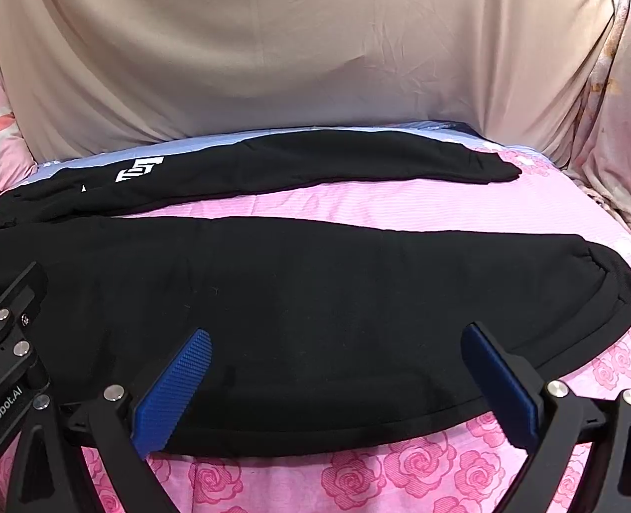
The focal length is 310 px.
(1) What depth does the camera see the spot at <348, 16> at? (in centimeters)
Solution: 35.0 cm
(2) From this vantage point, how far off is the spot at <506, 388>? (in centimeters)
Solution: 7.2 cm
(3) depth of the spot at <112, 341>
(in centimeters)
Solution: 15.9 cm
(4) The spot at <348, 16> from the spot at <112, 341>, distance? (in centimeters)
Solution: 48.2 cm
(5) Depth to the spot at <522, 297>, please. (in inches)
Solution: 7.5 in
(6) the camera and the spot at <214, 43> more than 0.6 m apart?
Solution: No
